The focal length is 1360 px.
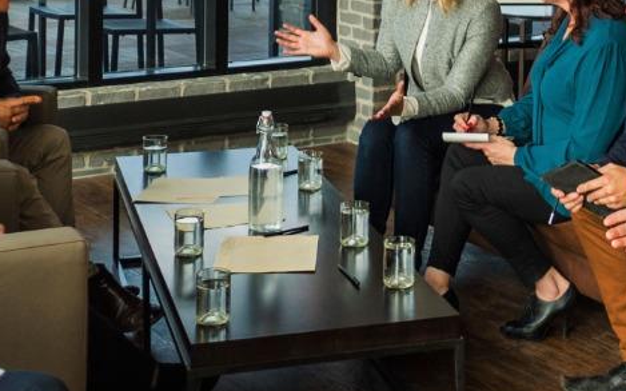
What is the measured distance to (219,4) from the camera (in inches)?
267

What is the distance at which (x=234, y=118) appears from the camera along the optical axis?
6814 millimetres

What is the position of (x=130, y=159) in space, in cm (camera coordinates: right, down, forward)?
(-61, -12, 463)

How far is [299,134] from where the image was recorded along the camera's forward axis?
7.04 meters

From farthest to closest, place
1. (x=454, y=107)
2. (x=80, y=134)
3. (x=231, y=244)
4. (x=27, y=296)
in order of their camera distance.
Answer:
1. (x=80, y=134)
2. (x=454, y=107)
3. (x=231, y=244)
4. (x=27, y=296)

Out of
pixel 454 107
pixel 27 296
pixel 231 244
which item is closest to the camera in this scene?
pixel 27 296

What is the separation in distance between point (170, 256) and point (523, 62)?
3.90 m

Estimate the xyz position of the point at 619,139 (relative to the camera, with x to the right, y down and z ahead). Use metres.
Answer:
(0.91, -0.17, 3.97)

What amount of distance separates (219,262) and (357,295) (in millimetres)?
403

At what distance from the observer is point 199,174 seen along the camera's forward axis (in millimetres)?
4372

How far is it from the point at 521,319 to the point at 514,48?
3.29m

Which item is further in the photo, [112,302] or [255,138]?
[255,138]

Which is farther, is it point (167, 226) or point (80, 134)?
point (80, 134)

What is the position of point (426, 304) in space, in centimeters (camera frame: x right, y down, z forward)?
(27, 26, 321)

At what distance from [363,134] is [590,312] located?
1.00 meters

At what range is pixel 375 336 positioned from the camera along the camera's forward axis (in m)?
3.09

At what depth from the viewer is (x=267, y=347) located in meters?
3.02

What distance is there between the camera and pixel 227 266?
3.43m

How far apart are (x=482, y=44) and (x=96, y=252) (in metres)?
1.66

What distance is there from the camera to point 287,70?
7.01 m

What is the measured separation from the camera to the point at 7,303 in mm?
2807

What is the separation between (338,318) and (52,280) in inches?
26.0

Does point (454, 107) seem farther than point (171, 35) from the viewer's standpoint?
No
